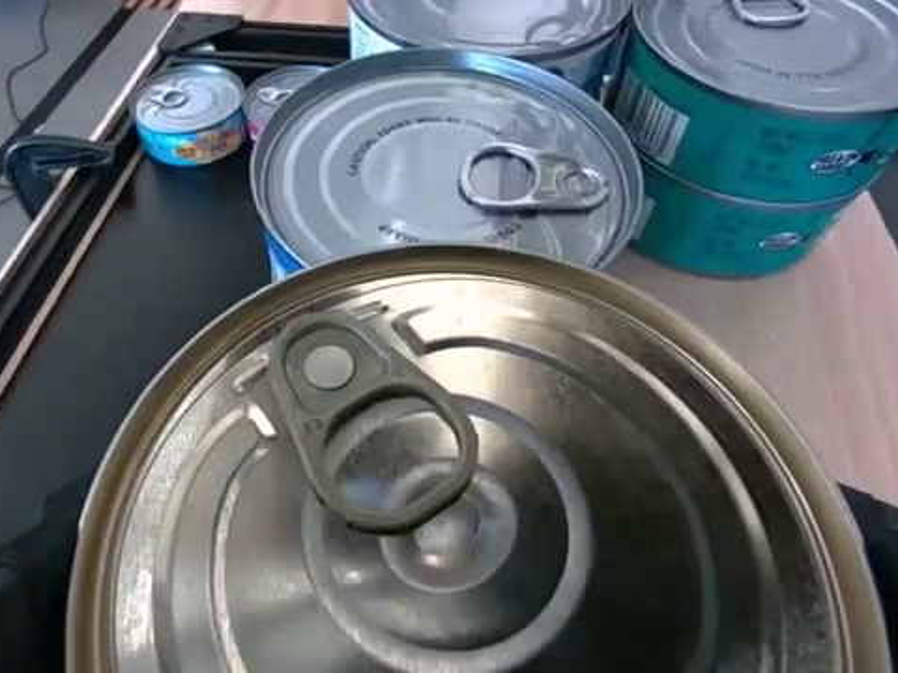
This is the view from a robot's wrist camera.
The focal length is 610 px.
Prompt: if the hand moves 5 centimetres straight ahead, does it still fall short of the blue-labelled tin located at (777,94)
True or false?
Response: True

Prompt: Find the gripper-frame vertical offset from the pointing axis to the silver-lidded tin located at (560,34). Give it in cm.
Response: 7.9 up

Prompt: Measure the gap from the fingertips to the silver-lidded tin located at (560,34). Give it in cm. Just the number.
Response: 12.8

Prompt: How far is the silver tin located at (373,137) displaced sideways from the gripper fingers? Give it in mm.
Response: 12 to the left

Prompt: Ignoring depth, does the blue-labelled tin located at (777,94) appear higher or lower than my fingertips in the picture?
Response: Higher

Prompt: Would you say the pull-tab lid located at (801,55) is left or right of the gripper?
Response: right

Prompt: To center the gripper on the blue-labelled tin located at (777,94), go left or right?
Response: right

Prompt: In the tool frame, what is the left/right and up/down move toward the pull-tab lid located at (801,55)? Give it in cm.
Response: 10.3 to the right, 7.3 up

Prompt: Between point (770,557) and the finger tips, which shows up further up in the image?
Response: The finger tips

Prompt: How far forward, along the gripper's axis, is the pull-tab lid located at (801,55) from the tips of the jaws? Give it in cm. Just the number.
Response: 8.2

